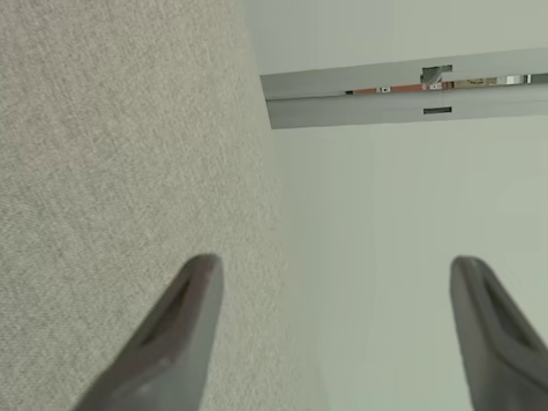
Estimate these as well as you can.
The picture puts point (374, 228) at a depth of eighty-one centimetres.
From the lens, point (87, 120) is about twenty centimetres away.
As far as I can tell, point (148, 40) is twenty-four centimetres from the camera.
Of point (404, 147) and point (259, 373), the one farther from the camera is point (404, 147).
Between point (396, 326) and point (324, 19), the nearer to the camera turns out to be point (324, 19).
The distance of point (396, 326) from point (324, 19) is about fifty centimetres.
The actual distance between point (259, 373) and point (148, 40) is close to twenty-one centimetres.
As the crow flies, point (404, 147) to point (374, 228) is fourteen centimetres.
